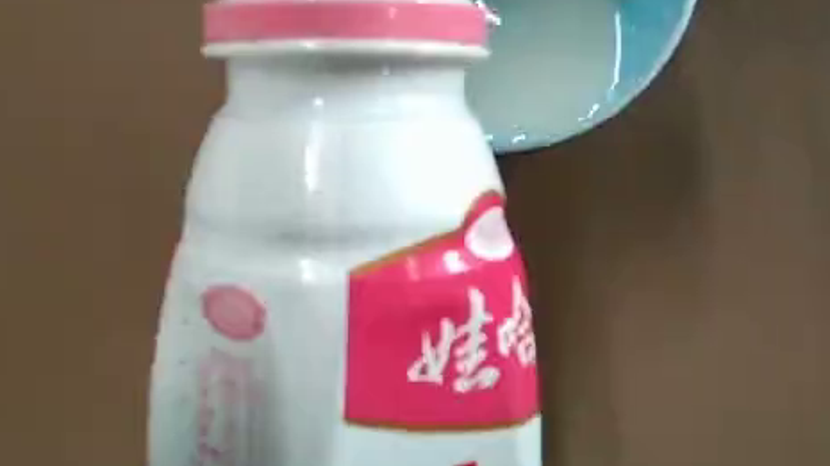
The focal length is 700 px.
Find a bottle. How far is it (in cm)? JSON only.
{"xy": [345, 418], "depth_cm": 8.4}
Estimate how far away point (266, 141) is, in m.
0.09
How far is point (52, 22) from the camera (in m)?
0.26
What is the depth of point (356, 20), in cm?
8.6
